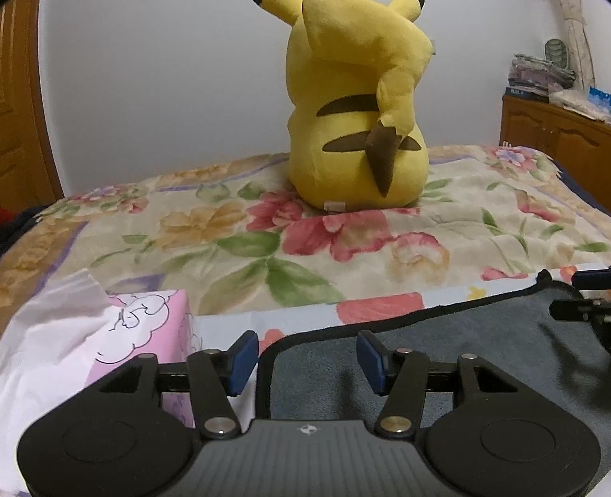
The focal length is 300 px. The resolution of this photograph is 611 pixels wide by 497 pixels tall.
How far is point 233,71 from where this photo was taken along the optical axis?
3.785 feet

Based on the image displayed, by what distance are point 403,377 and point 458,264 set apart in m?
0.286

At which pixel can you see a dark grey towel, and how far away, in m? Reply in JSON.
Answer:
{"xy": [447, 352], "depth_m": 0.182}

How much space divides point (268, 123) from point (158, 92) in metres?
0.565

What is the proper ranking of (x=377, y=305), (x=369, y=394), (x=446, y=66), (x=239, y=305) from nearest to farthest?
(x=369, y=394) → (x=377, y=305) → (x=239, y=305) → (x=446, y=66)

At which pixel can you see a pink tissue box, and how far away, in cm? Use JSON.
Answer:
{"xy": [147, 332], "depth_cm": 14.5}

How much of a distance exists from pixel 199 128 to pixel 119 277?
1.148m

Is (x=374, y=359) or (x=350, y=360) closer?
(x=374, y=359)

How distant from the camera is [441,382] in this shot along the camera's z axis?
0.290ft

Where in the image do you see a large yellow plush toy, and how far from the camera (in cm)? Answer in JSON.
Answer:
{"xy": [355, 112], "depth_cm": 38.8}

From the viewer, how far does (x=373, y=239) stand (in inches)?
14.68

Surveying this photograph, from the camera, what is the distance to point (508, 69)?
1218 mm

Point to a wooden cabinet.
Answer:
(567,152)

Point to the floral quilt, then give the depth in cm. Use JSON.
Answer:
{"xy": [227, 240], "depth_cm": 38.8}

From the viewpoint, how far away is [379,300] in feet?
0.804

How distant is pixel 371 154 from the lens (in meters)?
0.372

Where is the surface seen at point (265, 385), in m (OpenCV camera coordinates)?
(-0.025, 0.083, 0.167)

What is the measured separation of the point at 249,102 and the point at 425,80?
90.3 cm

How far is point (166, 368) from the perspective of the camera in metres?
0.088

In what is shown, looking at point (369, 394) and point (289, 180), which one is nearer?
point (369, 394)

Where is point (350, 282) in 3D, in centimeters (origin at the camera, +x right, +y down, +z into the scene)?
(4.7, 3.5, 30.5)

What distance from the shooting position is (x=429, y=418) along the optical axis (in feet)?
0.449
